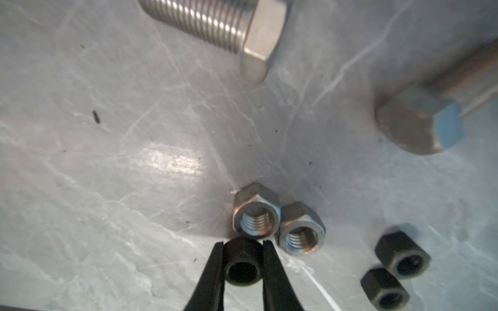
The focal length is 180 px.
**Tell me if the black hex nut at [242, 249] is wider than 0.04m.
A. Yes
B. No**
B

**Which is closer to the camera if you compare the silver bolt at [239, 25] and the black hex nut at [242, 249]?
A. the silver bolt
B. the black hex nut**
A

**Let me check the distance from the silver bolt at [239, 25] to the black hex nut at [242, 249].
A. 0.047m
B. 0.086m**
B

